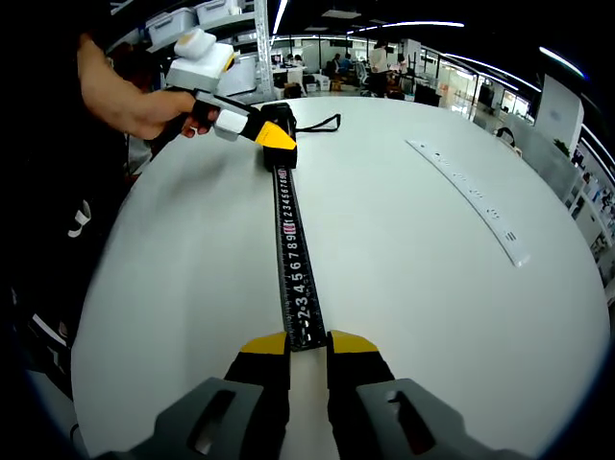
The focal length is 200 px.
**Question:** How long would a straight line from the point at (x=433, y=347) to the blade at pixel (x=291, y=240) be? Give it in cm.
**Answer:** ~14.5 cm.

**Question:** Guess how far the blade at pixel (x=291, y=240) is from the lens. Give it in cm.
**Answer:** ~17.1 cm.

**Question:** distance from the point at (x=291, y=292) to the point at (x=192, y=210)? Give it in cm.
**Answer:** ~17.4 cm.

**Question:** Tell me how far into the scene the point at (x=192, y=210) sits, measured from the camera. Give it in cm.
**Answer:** ~22.0 cm.

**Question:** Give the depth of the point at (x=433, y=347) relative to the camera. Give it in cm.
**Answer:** ~11.4 cm.

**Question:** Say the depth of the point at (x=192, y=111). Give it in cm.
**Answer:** ~17.0 cm.

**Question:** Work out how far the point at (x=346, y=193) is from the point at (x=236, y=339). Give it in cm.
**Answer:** ~18.6 cm.

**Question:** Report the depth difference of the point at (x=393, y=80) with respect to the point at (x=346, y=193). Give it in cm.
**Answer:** ~297.7 cm.

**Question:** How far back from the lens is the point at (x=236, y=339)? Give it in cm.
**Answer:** ~12.6 cm.

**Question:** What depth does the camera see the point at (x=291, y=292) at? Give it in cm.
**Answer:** ~13.5 cm.

